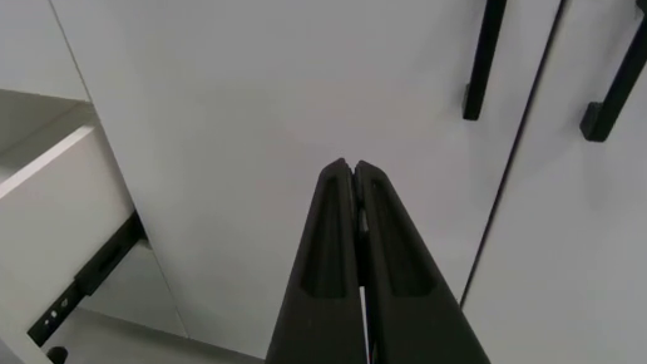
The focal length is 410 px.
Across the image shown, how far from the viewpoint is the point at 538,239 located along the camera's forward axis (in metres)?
0.318

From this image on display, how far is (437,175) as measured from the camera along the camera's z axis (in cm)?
31.1

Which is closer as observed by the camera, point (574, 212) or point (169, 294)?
point (574, 212)

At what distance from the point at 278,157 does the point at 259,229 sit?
101 millimetres

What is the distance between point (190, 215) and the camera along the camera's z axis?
1.453ft

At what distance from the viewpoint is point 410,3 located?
0.794 feet

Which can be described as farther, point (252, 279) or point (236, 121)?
point (252, 279)

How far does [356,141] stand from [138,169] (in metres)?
0.242

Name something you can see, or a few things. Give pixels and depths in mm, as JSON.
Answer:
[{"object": "white cabinet doors", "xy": [300, 96], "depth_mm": 306}]

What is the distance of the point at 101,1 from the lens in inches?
12.19

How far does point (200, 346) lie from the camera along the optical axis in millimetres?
726

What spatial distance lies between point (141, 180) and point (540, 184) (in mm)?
374

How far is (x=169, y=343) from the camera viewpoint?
73.5cm

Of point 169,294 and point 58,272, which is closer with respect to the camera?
point 58,272

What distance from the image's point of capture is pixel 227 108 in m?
0.336

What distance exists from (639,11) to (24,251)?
49.1 centimetres

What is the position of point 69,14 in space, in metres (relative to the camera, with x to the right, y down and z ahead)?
(-0.202, -0.133, 0.327)

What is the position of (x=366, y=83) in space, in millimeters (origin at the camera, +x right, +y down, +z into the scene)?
(30, -67, 283)
